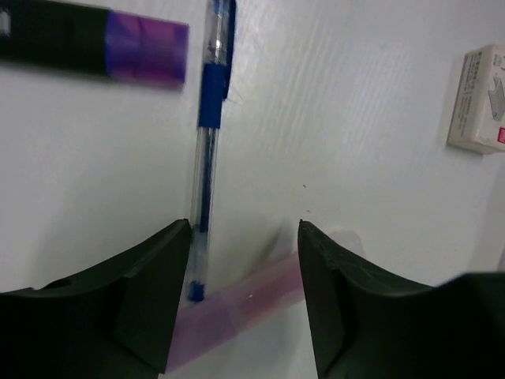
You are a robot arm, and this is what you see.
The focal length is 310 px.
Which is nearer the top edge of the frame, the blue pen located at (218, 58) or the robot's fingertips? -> The blue pen located at (218, 58).
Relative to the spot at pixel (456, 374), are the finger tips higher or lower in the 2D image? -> Higher.
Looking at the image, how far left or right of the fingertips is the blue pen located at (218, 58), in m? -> Left 0.011 meters.
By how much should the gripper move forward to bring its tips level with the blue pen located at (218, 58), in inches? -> 2.4 inches.
